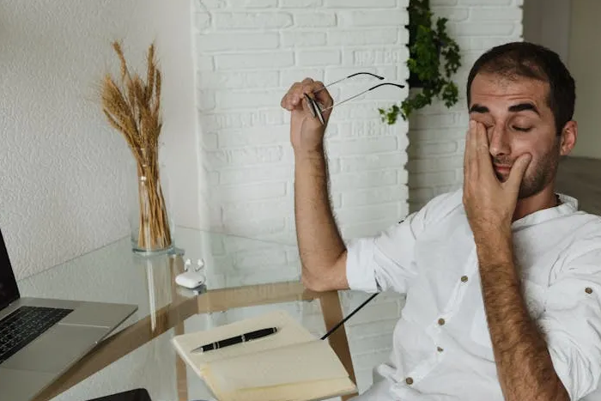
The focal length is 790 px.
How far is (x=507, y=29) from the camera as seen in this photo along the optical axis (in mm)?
3154

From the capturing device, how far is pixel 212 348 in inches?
56.7

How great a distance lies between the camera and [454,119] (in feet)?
10.7

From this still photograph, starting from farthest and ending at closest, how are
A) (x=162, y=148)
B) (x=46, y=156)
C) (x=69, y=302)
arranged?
(x=162, y=148), (x=46, y=156), (x=69, y=302)

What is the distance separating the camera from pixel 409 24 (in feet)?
9.74

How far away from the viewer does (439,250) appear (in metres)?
1.57

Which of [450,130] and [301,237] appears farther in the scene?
[450,130]

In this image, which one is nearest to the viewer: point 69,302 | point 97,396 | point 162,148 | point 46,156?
point 97,396

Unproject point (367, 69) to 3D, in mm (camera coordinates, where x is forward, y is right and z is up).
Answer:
(2710, 229, 448)

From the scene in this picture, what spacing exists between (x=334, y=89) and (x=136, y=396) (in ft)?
5.21

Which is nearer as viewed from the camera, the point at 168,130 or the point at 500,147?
the point at 500,147

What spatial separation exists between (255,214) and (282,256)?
68 centimetres

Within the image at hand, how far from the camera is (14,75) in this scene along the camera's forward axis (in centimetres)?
195

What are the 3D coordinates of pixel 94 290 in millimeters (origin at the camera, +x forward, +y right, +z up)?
(1801, -469, -205)

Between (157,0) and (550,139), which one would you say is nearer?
(550,139)

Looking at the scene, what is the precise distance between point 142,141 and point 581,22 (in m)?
5.02

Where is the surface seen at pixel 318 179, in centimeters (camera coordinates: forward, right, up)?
(182, 4, 5)

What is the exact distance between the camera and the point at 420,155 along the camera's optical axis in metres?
3.25

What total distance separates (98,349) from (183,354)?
7.1 inches

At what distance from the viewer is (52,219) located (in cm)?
209

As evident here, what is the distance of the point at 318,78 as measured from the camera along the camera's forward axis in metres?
2.65

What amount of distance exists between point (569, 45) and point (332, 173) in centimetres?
417

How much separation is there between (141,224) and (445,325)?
2.99ft
